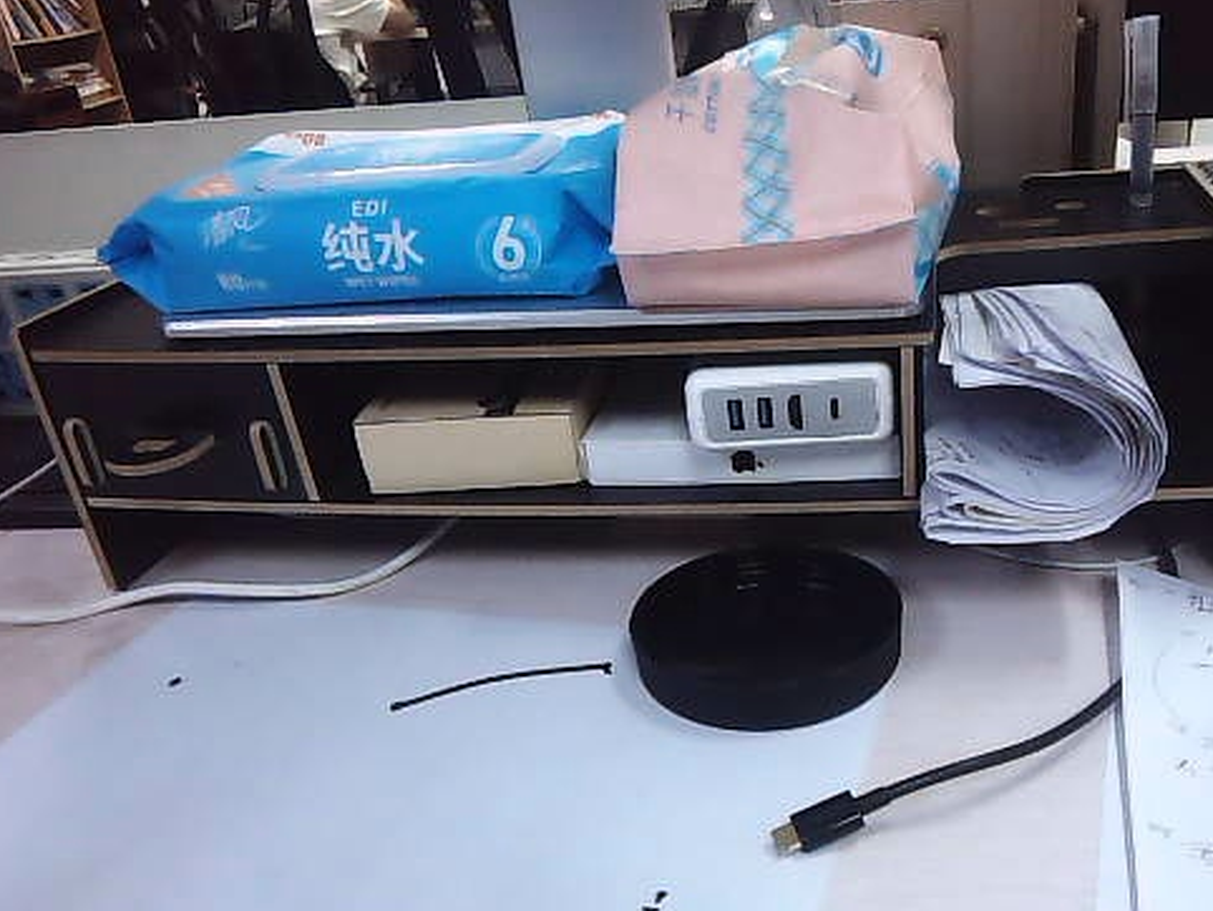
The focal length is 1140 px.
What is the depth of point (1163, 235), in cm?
48.5
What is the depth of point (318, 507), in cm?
47.3
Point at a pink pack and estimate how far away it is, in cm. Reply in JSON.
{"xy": [791, 172], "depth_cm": 39.8}
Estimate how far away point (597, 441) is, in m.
0.459
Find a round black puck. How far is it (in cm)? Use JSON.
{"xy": [751, 637], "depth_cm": 41.7}
